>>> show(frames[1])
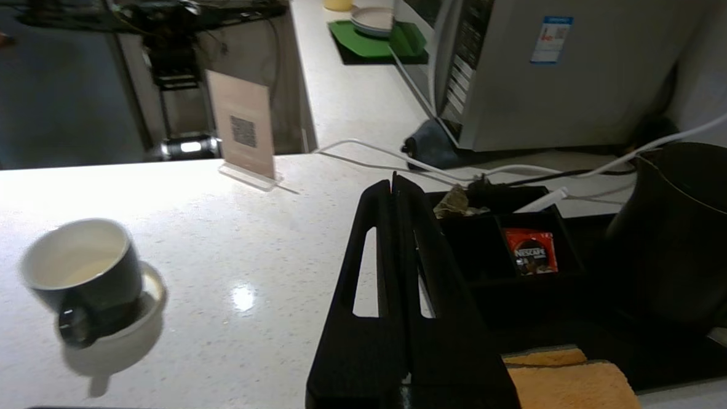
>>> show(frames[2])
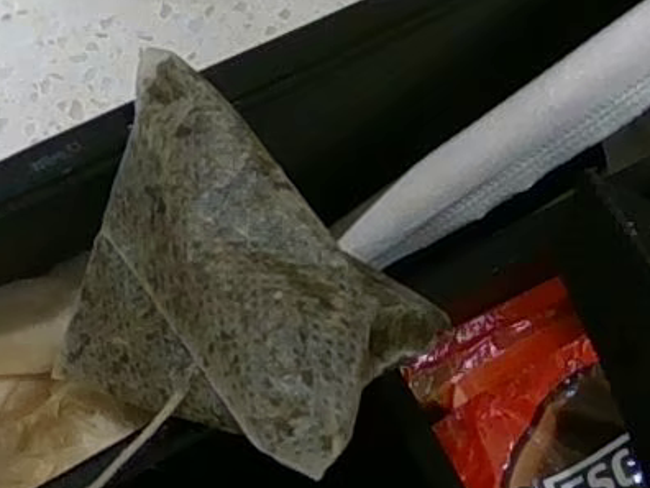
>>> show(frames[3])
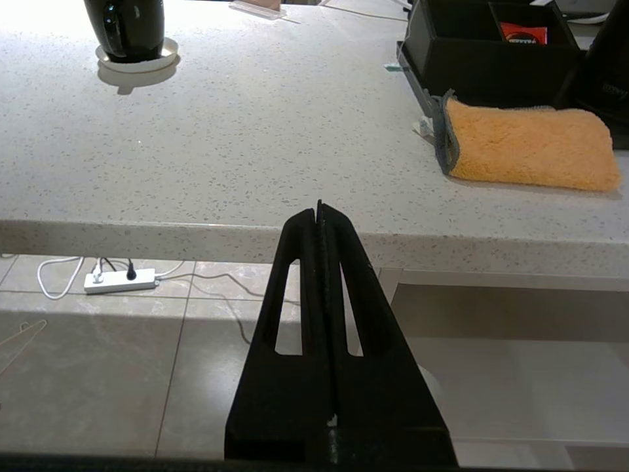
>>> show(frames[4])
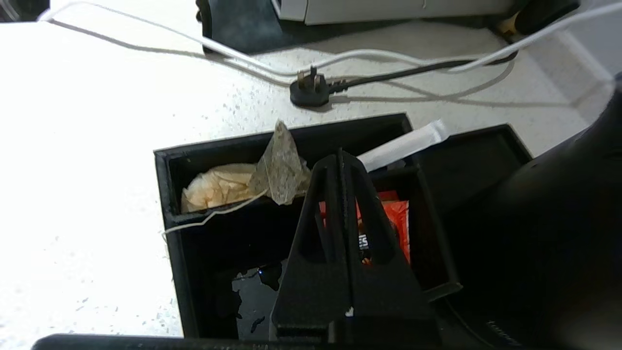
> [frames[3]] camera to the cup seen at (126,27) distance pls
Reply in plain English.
The camera is 45.8 cm from the cup seen at (126,27).
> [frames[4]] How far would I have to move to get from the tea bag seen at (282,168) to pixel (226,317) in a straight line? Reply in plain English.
They're about 11.9 cm apart.
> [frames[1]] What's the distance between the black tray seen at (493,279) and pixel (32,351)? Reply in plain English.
roughly 47.0 cm
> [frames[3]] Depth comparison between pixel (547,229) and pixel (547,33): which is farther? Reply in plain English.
It would be pixel (547,33).
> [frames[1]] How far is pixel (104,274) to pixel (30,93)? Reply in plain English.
They're about 154.2 cm apart.
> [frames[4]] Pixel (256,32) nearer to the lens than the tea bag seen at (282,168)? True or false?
false
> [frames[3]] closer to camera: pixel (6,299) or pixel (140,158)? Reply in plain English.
Going with pixel (140,158).
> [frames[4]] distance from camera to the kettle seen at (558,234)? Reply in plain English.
Close to 17.1 cm.
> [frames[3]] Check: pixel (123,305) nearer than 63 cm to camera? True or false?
false
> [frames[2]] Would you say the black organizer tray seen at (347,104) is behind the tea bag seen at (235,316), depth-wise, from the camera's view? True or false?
true
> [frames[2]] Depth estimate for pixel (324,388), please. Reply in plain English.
Approximately 10.9 cm.
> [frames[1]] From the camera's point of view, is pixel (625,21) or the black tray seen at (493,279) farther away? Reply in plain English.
Pixel (625,21).
